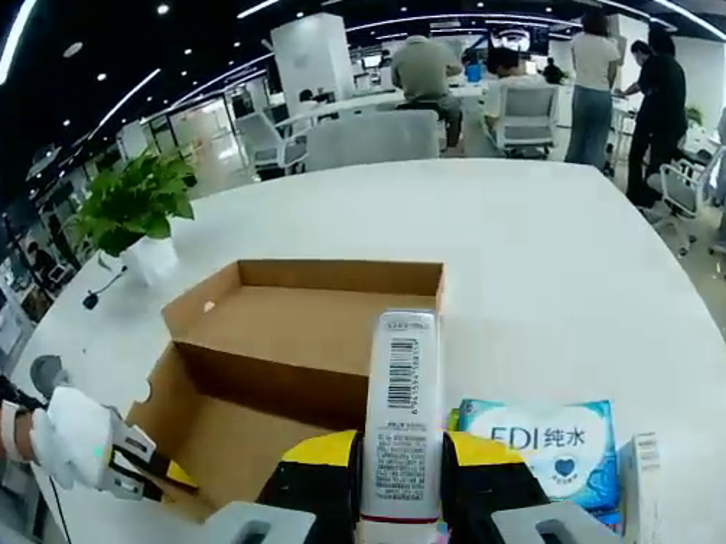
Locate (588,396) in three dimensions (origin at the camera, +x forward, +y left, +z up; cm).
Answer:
(21.7, -21.7, -11.6)

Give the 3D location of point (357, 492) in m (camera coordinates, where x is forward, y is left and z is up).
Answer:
(0.078, 0.003, -0.069)

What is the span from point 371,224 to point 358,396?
0.363 meters

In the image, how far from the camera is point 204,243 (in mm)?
625

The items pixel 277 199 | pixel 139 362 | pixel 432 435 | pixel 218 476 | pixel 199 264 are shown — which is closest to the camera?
pixel 432 435

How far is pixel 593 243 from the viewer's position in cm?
38.1

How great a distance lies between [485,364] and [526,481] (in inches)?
9.04

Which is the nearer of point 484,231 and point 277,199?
point 484,231

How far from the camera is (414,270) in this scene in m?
0.308

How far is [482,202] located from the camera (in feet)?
1.706

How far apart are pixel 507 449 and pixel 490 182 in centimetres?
60.2

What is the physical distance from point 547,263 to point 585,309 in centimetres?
9.3

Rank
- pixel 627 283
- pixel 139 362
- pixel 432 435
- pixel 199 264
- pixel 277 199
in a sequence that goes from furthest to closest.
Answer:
pixel 277 199 → pixel 199 264 → pixel 139 362 → pixel 627 283 → pixel 432 435

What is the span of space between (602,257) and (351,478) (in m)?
0.466

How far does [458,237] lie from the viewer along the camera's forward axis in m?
0.448

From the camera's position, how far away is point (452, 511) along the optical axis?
61mm

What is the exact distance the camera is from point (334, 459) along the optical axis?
0.081 metres

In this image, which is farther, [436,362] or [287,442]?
[287,442]

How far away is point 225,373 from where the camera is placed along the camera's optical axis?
0.245m

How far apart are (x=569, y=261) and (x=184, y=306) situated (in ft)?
1.641

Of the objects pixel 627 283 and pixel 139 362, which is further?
pixel 139 362

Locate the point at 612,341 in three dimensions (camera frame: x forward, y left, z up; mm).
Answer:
(252, -281, -72)

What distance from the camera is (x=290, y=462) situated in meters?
0.078
